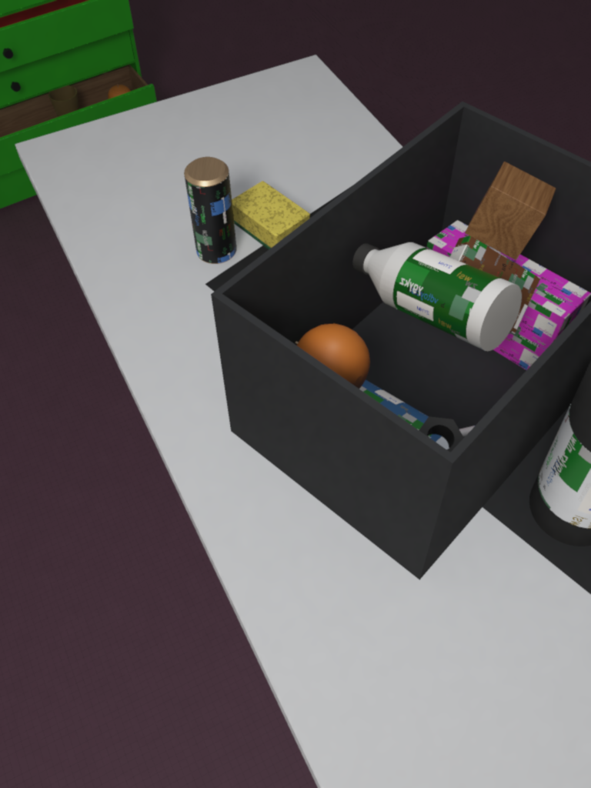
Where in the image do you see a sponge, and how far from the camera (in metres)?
(267, 214), 1.029 metres

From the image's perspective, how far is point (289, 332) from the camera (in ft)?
2.75

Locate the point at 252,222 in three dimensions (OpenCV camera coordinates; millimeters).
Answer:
(-56, -223, 1033)

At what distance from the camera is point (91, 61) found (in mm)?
2401

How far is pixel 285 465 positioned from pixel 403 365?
199mm

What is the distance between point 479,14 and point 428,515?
9.754ft

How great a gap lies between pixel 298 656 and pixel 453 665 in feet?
0.47

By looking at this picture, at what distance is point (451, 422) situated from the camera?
2.327ft

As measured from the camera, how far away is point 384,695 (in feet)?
2.33

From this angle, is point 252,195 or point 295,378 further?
point 252,195

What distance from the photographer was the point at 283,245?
73.3 centimetres

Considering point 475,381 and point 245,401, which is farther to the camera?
point 475,381

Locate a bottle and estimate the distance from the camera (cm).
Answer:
(442,292), 74.2 cm

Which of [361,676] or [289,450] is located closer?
[361,676]

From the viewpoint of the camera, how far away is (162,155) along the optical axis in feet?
3.82

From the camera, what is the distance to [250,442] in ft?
2.81

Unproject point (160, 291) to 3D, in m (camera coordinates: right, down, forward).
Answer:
(-0.171, -0.130, 1.004)

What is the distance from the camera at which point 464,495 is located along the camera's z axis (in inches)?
27.75

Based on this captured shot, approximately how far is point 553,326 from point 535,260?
11.1 centimetres
